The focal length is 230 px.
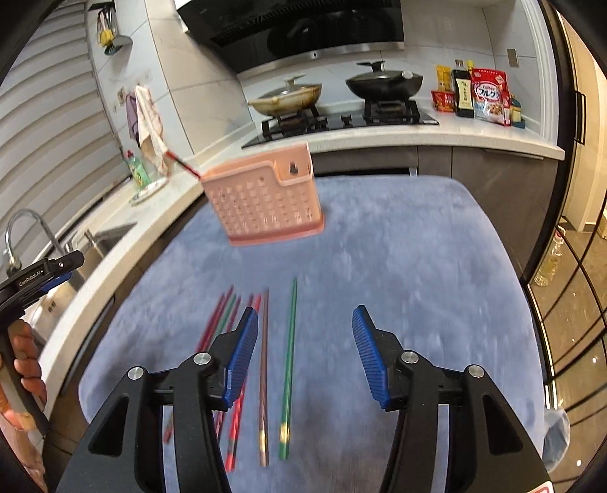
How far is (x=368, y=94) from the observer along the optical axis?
2.365 ft

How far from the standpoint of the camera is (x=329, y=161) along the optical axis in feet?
2.404

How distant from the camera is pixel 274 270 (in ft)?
1.196

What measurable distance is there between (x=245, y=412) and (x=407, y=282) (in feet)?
0.827

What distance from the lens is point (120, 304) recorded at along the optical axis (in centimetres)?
41.9

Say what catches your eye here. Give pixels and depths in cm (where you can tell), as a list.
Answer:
- red cereal bag (491, 94)
- blue-grey mat (398, 242): 34.5 cm
- pink perforated utensil holder (265, 200): 36.7 cm

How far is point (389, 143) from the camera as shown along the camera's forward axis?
628 mm

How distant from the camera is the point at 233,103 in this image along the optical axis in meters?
1.028

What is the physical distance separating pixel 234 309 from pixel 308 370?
0.474ft

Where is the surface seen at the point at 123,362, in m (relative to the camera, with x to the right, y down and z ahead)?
(-0.302, 0.180, 0.275)

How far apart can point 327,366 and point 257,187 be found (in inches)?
10.75

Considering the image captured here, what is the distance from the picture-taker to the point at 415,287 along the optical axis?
278mm

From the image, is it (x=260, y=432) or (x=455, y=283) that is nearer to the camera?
(x=260, y=432)

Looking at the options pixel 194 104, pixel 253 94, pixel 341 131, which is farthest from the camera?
pixel 253 94

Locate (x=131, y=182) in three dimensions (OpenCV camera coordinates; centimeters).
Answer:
(-88.2, -37.1, 91.9)

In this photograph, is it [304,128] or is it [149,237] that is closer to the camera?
[149,237]

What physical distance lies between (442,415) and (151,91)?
3.960 feet

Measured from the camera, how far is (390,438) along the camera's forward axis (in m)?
0.157
